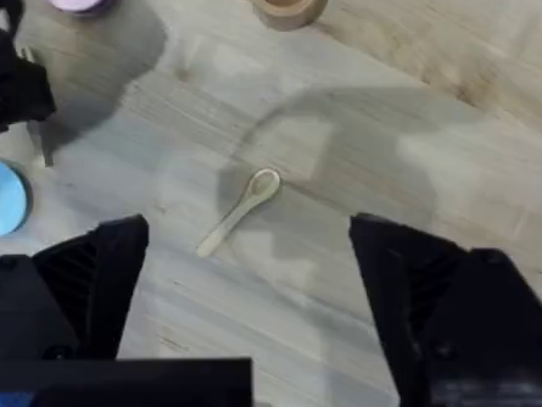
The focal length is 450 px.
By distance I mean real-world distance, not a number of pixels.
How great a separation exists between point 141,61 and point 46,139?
12.1cm

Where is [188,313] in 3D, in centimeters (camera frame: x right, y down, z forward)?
(-8.4, 11.2, 45.1)

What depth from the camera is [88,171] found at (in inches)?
16.69

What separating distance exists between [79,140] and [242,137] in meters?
0.16

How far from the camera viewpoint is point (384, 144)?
410 millimetres

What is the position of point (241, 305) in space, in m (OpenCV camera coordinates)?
(-0.030, 0.102, 0.447)

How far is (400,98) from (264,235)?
0.18 m

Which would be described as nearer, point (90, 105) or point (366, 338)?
point (90, 105)

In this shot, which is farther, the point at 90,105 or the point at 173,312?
the point at 173,312

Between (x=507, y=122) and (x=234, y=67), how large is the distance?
246mm

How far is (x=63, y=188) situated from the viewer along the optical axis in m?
0.43

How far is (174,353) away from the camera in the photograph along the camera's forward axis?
46.2 centimetres

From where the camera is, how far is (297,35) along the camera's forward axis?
39.4cm

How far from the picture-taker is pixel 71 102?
1.349 ft

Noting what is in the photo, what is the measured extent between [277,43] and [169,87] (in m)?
0.10

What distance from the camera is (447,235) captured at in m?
0.43

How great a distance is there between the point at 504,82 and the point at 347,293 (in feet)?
0.77

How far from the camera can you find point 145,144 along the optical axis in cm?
41.7

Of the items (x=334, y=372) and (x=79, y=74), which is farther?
(x=334, y=372)

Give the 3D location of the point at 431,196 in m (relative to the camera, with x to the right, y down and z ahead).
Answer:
(0.147, -0.006, 0.418)

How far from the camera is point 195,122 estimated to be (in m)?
0.41
